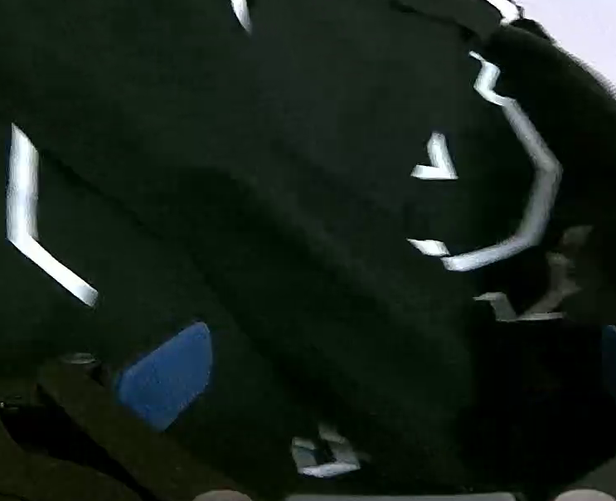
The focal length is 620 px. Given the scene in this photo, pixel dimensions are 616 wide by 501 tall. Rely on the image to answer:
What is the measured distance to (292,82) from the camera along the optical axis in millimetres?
285

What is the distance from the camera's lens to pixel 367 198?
0.256m

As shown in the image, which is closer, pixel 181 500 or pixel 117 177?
pixel 181 500

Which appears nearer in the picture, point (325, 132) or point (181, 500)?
point (181, 500)

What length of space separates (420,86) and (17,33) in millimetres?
198

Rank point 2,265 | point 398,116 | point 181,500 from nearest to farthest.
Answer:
1. point 181,500
2. point 2,265
3. point 398,116

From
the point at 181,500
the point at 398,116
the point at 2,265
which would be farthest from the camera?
the point at 398,116

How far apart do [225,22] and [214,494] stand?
0.852 ft

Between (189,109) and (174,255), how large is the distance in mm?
63

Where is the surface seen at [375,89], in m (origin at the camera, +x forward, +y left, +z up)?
(0.294, -0.032, 0.078)

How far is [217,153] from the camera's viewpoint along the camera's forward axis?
0.776 ft

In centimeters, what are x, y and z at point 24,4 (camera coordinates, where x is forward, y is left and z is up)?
(25.3, 13.8, 10.8)

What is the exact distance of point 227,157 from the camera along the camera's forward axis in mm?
236

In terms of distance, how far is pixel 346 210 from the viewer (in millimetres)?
242

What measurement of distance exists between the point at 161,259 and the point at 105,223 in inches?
1.00

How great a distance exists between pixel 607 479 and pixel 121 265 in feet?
0.614

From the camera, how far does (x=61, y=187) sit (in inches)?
8.87

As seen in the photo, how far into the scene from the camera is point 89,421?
0.272ft

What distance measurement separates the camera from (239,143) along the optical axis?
24.6 centimetres

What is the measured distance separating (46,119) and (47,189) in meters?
0.030

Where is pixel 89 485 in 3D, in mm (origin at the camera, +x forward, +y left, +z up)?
(67, 27, -28)

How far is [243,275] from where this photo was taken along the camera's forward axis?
0.221 meters

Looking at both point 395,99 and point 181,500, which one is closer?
point 181,500
